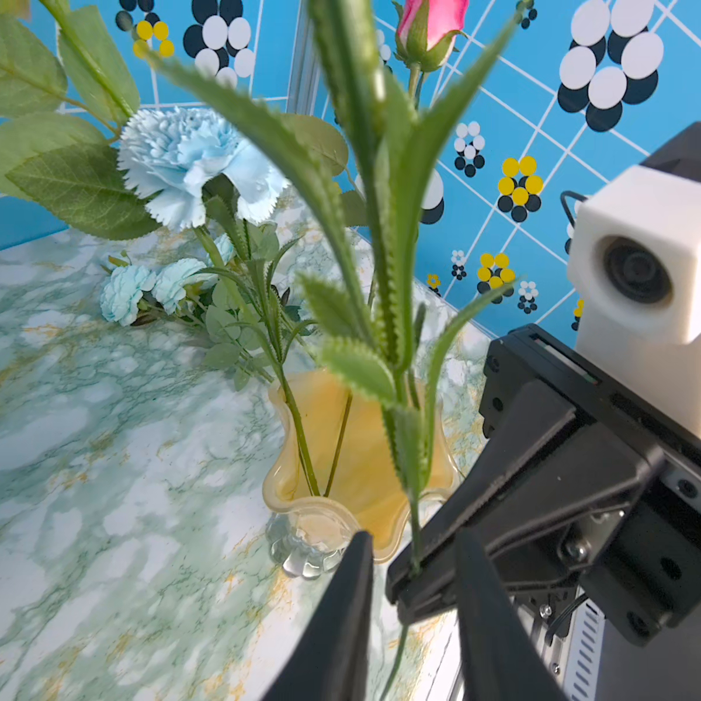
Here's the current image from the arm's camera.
how far is the hand from the pink rosebud at [416, 49] at the finger tips
Measure in centimeters. Round it. Leave out the unit.
30
